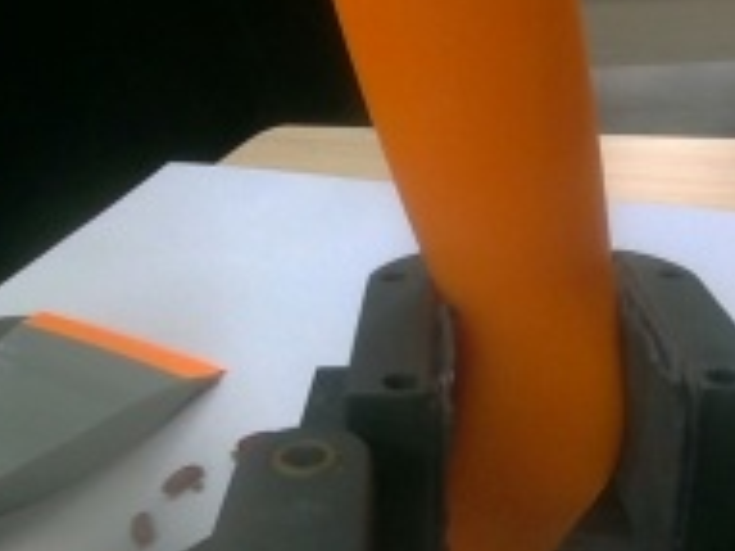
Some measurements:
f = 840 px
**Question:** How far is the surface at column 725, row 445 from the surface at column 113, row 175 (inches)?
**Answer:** Looks like 46.2 in.

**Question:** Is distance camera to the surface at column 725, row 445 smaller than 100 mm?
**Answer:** yes

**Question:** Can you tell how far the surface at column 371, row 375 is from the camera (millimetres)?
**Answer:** The depth is 77 mm.

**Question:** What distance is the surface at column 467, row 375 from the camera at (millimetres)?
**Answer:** Somewhere near 91 mm.

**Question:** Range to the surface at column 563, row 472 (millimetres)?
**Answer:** 91 mm from the camera.

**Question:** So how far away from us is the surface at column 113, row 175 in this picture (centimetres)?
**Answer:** 117.4 cm.

